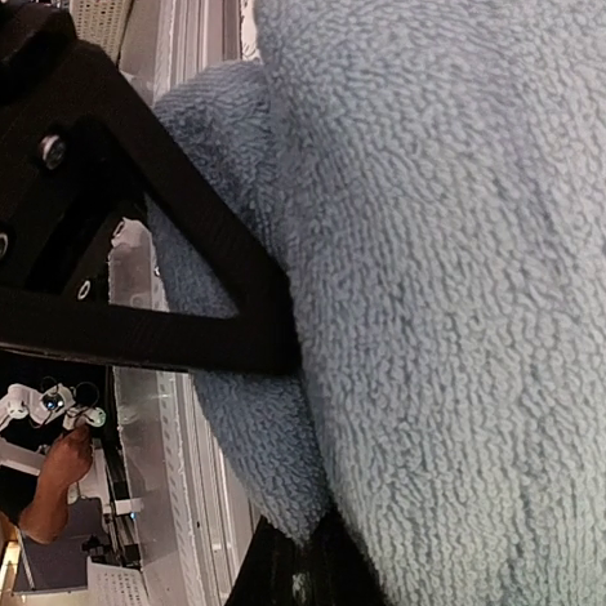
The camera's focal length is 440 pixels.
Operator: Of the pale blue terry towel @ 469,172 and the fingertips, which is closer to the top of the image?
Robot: The pale blue terry towel @ 469,172 is nearer the top of the image than the fingertips.
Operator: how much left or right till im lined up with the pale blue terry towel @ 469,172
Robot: About 0.025 metres right.
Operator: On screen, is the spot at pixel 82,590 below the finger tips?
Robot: Yes.
